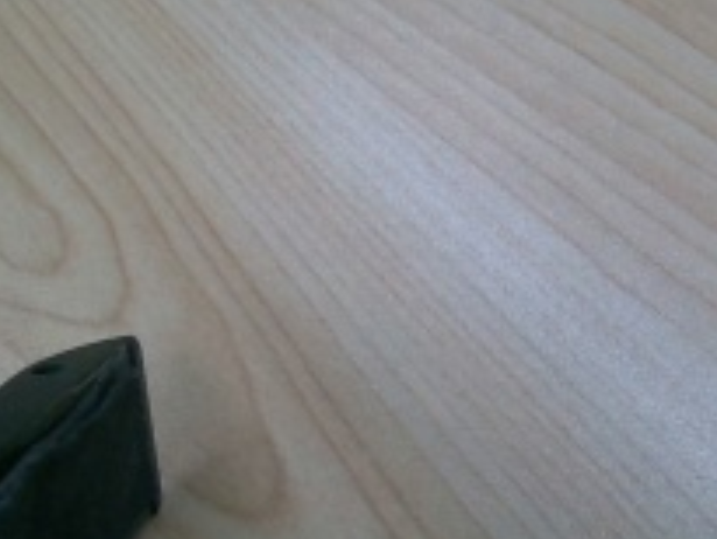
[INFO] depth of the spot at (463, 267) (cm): 10.9
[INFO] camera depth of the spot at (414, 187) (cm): 11.7
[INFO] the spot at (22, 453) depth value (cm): 6.4
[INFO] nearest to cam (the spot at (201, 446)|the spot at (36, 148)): spot at (201, 446)
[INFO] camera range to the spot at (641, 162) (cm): 11.5
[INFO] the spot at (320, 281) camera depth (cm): 11.1
